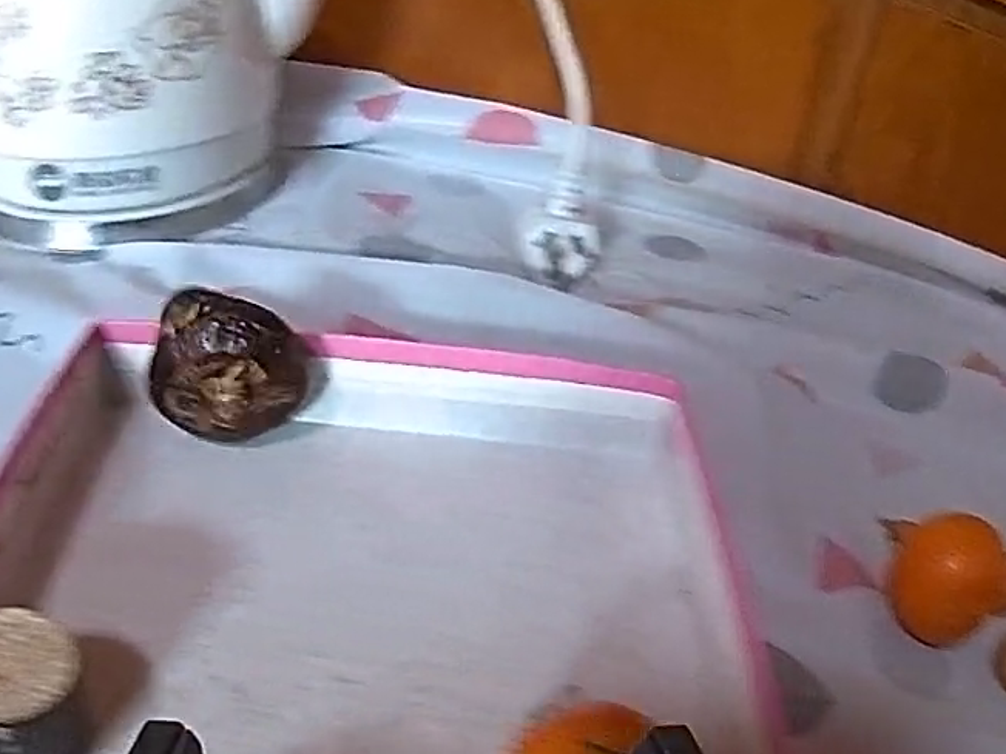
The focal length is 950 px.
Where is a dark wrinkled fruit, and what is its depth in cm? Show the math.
Pixel: (227, 361)
Opposite edges: (153, 350), (313, 390)
Size in the image = √((313 - 153)² + (390 - 350)²) = 165 px
Real size ≈ 5.1 cm
Distance from the camera = focal length · real size / size in the image = 950 · 5.1 / 165 = 29.4 cm
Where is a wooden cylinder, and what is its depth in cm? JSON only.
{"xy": [2, 696], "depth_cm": 17.6}
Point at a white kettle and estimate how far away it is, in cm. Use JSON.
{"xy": [110, 31], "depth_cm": 32.5}
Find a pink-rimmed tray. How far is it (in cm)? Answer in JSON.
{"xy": [693, 500], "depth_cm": 25.3}
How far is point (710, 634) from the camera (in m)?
0.231
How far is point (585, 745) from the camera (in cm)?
17.4
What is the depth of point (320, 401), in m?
0.294
